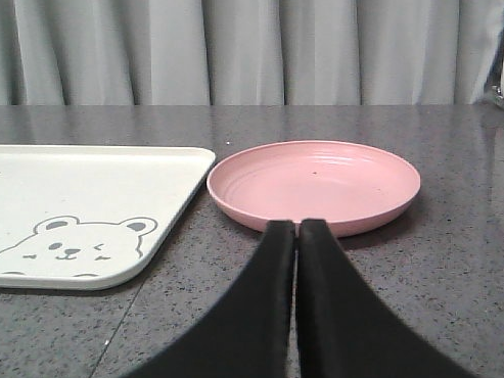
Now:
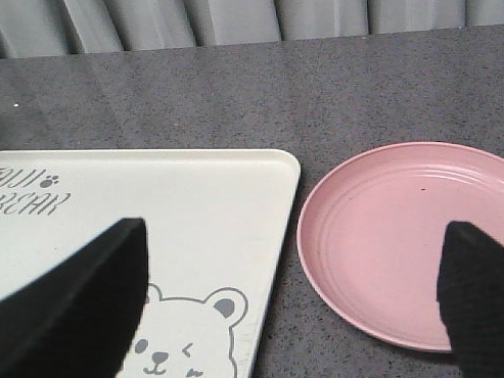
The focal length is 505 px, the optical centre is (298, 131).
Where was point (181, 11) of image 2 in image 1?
[126, 75]
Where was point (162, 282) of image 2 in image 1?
[80, 215]
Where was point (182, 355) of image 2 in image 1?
[93, 249]
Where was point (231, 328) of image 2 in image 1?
[140, 236]
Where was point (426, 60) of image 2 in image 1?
[328, 119]
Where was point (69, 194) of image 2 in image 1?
out of view
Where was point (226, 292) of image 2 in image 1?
[139, 219]
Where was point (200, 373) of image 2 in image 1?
[108, 258]
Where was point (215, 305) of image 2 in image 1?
[128, 225]
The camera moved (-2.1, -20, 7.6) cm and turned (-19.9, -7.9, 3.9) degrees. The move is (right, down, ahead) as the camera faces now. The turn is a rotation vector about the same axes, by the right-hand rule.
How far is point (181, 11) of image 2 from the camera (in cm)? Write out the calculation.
In image 1: (126, 75)
Lens distortion: small
Without the rotation = (126, 75) rotated by (19.9, 7.9, -3.9) degrees = (178, -101)
Parallax in y = -101 - 11 = -112 px
Pixels from centre = -101 - 131 = -232 px
Depth = (focal length * move down - pixels from centre * move ahead) / parallax = (505 * (-20) - (-232) * 7.6) / (-112) = (-10100 - (-1763.2)) / (-112) = -8336.8 / (-112) = 74.4 cm
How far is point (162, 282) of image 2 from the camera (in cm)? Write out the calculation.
In image 1: (80, 215)
Lens distortion: small
Without the rotation = (80, 215) rotated by (19.9, 7.9, -3.9) degrees = (159, 50)
Parallax in y = 50 - 282 = -232 px
Pixels from centre = 50 - 131 = -81 px
Depth = (focal length * move down - pixels from centre * move ahead) / parallax = (505 * (-20) - (-81) * 7.6) / (-232) = (-10100 - (-615.6)) / (-232) = -9484.4 / (-232) = 40.9 cm
